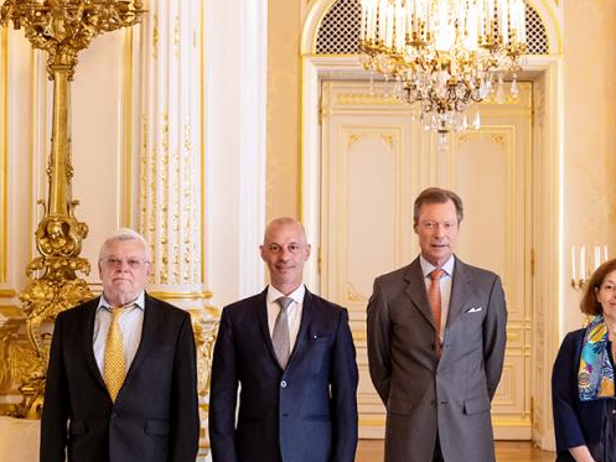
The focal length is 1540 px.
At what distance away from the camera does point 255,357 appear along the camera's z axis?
16.4ft

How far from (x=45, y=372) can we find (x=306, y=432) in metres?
1.38

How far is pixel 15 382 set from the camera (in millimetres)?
6127

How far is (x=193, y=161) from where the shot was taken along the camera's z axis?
6.16 metres

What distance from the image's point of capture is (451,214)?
499cm

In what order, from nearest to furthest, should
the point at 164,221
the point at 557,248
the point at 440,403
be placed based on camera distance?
the point at 440,403 < the point at 164,221 < the point at 557,248

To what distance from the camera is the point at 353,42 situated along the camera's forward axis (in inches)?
459

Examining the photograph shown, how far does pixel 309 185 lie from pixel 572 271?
2.09 m

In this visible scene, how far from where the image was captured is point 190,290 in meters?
6.08

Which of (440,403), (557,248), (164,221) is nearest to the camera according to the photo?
(440,403)

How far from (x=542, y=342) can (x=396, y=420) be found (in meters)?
6.76

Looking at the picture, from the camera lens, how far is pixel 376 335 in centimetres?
504

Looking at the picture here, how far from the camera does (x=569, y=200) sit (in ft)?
37.4

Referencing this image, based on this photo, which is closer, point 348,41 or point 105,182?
point 105,182

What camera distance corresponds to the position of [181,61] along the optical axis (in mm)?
6135

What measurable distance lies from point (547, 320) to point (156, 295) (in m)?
5.95

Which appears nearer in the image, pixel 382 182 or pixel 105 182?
pixel 105 182

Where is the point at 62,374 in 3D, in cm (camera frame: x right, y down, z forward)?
(-79, 47, 508)

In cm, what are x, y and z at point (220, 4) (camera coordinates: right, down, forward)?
(-35, -92, 636)

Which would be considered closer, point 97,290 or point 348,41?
point 97,290

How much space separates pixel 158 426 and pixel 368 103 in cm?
749

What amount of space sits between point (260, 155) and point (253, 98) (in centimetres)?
26

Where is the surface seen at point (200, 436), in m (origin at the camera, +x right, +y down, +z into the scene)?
(-0.38, 0.73, 5.49)
